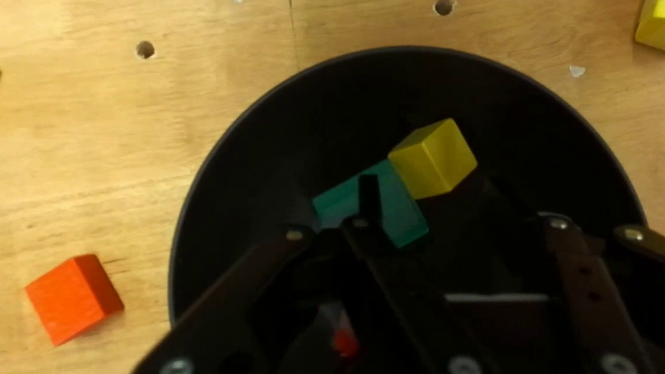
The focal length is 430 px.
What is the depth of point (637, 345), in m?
0.072
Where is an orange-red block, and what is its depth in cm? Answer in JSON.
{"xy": [69, 301], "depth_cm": 20.2}
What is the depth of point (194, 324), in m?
0.085
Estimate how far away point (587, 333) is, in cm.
7.5
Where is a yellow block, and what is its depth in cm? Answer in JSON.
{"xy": [433, 159], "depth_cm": 16.6}
